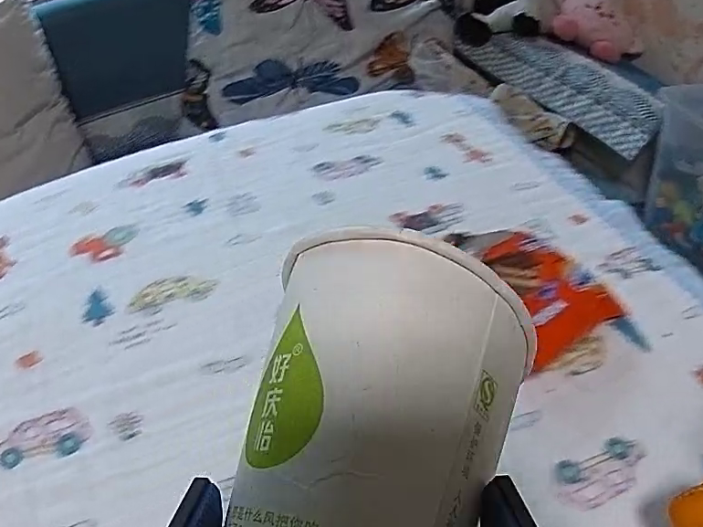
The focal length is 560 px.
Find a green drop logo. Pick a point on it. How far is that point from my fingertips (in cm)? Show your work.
Where the fingertips would meet: at (346, 493), depth ≈ 13.1 cm
Green drop logo: at (290, 395), depth ≈ 11.0 cm
Forward = object depth - fingertip depth = 11.0 - 13.1 = -2.1 cm
Right of the fingertips ≈ -1.1 cm
Down from the fingertips ≈ -2.5 cm
Distance = sqrt(forward^2 + right^2 + down^2) = sqrt((-2.1)^2 + (-1.1)^2 + (-2.5)^2) = 3.4 cm
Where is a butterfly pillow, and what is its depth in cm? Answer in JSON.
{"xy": [285, 36], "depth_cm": 96.7}
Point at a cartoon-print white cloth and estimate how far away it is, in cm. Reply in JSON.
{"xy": [11, 395], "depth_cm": 26.0}
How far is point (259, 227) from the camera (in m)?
0.358
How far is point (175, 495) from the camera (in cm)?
22.9
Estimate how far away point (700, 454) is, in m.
0.243
